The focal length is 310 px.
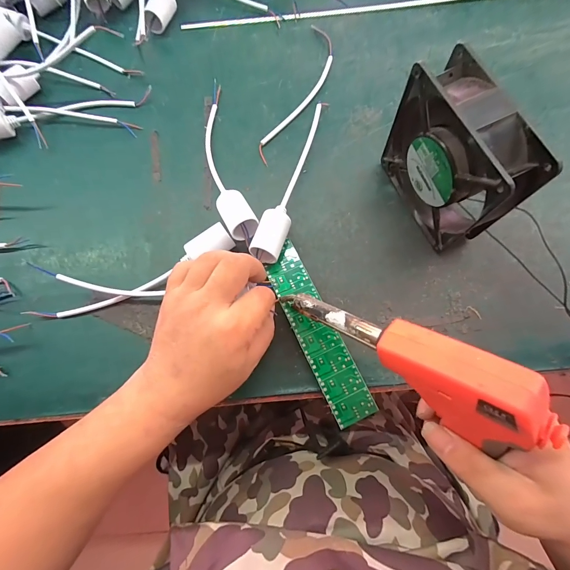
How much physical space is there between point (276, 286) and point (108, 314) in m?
0.168

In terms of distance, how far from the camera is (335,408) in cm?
25.8

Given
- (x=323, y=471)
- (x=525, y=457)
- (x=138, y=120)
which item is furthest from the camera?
(x=138, y=120)

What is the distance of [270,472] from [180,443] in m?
0.169

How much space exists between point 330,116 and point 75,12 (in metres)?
0.356

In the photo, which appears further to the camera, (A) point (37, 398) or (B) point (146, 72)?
(B) point (146, 72)

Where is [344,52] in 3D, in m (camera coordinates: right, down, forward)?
(0.073, -0.286, 0.377)

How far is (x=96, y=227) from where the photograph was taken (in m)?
0.328

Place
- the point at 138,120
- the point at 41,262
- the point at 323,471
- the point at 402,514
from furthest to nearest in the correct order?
the point at 138,120 > the point at 41,262 > the point at 323,471 > the point at 402,514

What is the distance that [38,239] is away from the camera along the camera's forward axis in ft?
1.067

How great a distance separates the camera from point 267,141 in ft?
1.135

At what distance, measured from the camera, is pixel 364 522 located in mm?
236

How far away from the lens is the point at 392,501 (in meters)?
0.258

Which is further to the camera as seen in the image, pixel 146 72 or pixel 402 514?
pixel 146 72

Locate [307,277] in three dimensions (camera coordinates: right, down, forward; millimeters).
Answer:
(21, -7, 291)

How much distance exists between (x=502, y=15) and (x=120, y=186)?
517 mm

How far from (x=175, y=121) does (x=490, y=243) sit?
36.9cm

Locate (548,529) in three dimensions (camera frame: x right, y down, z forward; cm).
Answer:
(15.6, 14.4, 18.1)

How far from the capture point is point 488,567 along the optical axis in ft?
0.669

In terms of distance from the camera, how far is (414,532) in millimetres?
236

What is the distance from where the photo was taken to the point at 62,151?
0.358 meters

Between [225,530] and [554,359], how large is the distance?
1.014 ft

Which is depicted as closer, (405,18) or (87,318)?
(87,318)
